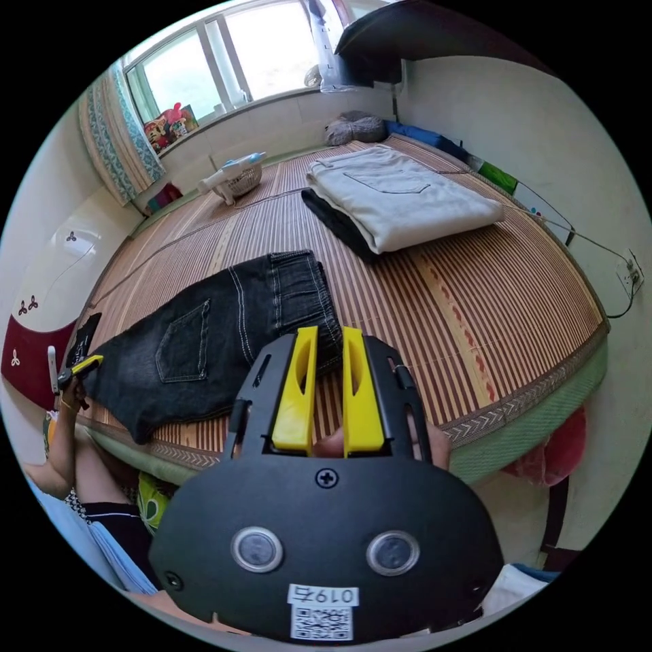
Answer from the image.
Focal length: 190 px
Depth comparison between pixel (260, 270) and pixel (196, 441): which is farther?
Pixel (260, 270) is the more distant one.
Depth comparison between pixel (412, 184) and pixel (181, 423): which is farther?
Pixel (412, 184) is the more distant one.
Depth comparison between pixel (235, 181) and pixel (243, 306): which is farther?
Pixel (235, 181) is the more distant one.
